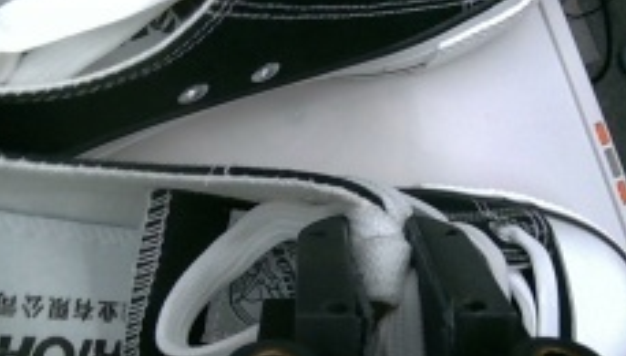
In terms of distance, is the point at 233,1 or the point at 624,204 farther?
the point at 624,204

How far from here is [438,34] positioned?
0.708 feet

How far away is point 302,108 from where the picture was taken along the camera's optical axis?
0.719 ft

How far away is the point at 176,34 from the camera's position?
0.169 metres

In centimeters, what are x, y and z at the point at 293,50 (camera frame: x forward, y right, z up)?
(19.4, -0.6, 4.0)

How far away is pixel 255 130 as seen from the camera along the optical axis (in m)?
0.214

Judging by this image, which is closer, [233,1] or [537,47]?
[233,1]

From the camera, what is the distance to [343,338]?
7.4cm

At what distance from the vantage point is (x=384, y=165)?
220 mm

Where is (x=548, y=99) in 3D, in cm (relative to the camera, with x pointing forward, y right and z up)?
(23.9, 9.5, 3.1)

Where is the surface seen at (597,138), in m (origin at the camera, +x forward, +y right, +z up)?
(0.238, 0.115, 0.016)

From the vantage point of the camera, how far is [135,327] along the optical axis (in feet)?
0.433

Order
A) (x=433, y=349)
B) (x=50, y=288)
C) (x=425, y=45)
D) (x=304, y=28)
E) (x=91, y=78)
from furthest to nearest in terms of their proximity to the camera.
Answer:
(x=425, y=45) > (x=304, y=28) > (x=91, y=78) > (x=50, y=288) > (x=433, y=349)

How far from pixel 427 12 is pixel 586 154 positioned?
8.8 cm

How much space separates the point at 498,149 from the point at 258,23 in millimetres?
107

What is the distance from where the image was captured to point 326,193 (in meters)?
0.121

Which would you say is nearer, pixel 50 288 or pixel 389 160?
pixel 50 288

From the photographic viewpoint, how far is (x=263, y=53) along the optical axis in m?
0.188

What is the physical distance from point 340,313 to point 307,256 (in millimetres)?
17

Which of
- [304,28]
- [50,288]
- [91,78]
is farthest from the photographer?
[304,28]

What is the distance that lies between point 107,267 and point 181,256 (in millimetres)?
20

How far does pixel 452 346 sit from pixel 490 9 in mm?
177

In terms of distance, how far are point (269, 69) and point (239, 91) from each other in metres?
0.012
